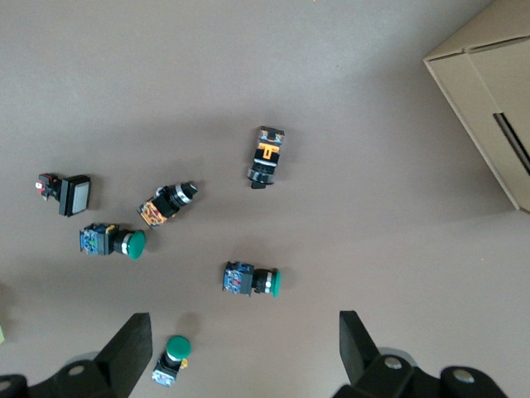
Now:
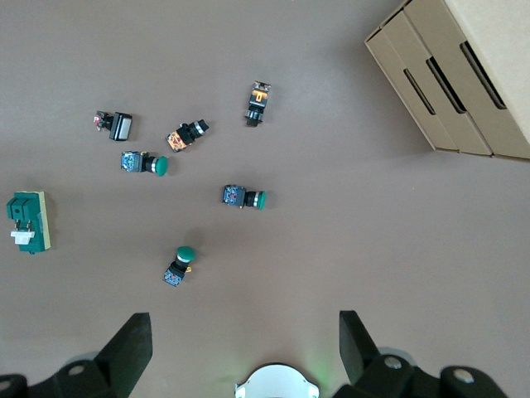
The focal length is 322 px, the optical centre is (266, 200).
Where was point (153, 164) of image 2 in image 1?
[124, 244]
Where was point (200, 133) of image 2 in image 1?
[185, 202]
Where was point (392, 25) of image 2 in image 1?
[493, 53]
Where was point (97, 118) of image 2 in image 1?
[40, 186]
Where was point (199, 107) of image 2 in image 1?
[183, 162]
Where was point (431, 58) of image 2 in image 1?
out of view
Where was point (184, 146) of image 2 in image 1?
[164, 220]
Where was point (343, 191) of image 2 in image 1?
[385, 265]
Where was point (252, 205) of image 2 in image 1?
[264, 291]
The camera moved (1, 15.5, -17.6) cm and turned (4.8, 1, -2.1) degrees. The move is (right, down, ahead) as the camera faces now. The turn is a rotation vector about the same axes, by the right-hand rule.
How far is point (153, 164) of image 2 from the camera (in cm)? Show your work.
In image 1: (124, 244)
Lens distortion: small
Corrected for the turn = (124, 244) rotated by (-4.8, -1, 2.1) degrees = (113, 267)
Disparity in y = 267 - 164 = 103 px
Pixels from centre = 267 - 200 = 67 px
Depth = (focal length · move down - pixels from centre · move ahead) / disparity = (322 · 15.5 - 67 · (-17.6)) / 103 = (4991 - (-1179.2)) / 103 = 6170.2 / 103 = 59.9 cm
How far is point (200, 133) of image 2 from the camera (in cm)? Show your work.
In image 1: (185, 202)
Lens distortion: small
Corrected for the turn = (185, 202) rotated by (-4.8, -1, 2.1) degrees = (178, 226)
Disparity in y = 226 - 133 = 93 px
Pixels from centre = 226 - 200 = 26 px
Depth = (focal length · move down - pixels from centre · move ahead) / disparity = (322 · 15.5 - 26 · (-17.6)) / 93 = (4991 - (-457.6)) / 93 = 5448.6 / 93 = 58.6 cm
